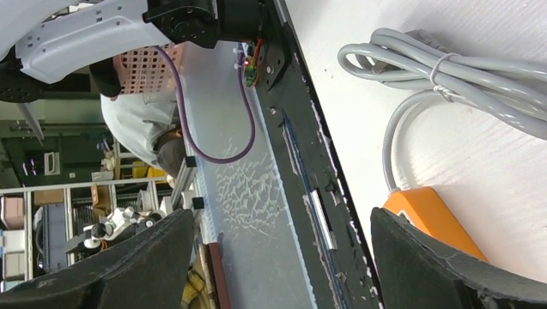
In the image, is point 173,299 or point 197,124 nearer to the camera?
point 173,299

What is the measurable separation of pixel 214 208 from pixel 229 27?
1.370ft

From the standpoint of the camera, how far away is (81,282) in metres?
0.075

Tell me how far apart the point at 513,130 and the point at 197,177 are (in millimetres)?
766

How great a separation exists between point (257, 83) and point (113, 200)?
11.413 feet

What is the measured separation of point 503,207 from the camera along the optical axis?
22.7cm

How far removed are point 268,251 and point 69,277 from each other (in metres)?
0.481

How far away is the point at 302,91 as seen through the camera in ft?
1.437

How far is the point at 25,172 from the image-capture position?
4531 mm

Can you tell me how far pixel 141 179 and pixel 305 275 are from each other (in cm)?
375.6

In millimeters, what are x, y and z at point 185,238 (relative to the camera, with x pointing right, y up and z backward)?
(-32, -31, -135)

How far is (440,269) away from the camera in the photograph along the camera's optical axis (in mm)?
82

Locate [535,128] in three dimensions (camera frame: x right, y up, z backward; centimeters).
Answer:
(11.8, 1.2, -16.3)

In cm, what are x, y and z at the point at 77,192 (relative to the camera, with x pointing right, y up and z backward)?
(-187.2, -36.9, -357.8)

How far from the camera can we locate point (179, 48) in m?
0.917

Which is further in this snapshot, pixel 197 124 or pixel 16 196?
pixel 16 196

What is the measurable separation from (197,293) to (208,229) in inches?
12.86

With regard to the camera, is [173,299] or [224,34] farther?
[224,34]

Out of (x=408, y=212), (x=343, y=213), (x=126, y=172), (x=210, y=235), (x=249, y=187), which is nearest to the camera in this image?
(x=408, y=212)

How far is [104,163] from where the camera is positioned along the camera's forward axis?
4629 mm

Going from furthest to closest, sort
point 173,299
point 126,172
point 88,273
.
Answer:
point 126,172
point 173,299
point 88,273

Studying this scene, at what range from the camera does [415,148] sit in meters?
0.291

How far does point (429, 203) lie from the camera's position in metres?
0.263
